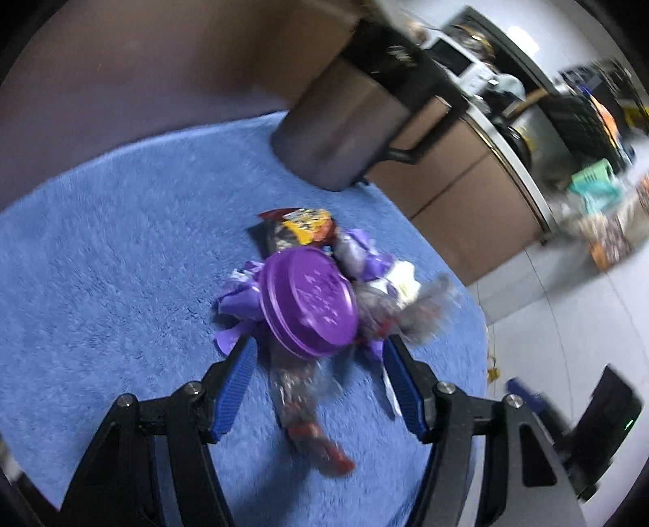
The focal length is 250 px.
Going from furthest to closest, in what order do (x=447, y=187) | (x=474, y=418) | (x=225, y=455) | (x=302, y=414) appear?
(x=447, y=187) → (x=302, y=414) → (x=225, y=455) → (x=474, y=418)

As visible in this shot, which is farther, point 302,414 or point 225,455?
point 302,414

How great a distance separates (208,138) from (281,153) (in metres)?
0.100

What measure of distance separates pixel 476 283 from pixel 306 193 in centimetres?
109.4

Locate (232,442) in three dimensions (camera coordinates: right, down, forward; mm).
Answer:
(-56, 107, 123)

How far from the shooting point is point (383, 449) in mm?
175

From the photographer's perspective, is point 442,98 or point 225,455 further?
point 442,98

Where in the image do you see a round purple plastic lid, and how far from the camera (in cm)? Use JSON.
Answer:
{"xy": [310, 300], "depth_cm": 14.0}

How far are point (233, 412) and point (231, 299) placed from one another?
81mm

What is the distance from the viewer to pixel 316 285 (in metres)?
0.149

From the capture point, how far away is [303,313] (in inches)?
5.18

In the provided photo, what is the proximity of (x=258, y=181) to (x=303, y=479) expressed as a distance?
288mm

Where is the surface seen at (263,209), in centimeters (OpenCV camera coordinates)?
(-5.9, -6.5, 24.4)

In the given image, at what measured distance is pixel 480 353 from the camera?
361mm

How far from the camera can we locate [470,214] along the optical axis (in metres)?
0.911

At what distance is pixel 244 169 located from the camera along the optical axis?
0.259m

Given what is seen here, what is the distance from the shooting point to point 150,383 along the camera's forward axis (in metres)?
0.114

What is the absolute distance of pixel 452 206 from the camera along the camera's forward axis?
93.2cm
